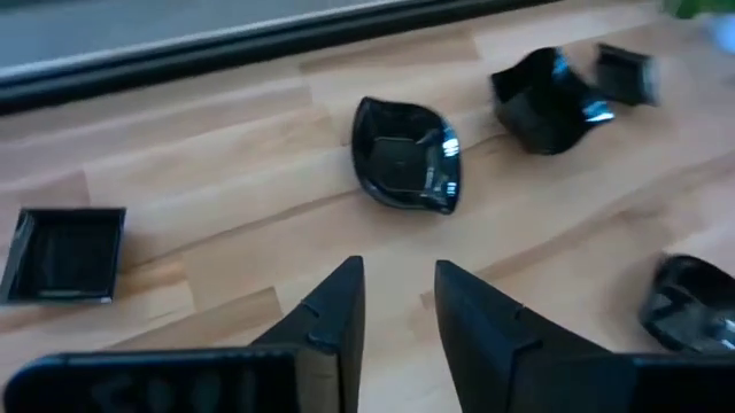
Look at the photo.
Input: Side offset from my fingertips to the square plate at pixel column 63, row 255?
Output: Left: 21.0cm
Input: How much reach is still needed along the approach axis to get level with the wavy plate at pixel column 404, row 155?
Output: 19.5cm
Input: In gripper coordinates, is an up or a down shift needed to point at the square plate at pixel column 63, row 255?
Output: Down
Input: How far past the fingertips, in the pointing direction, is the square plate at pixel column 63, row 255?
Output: 11.7cm
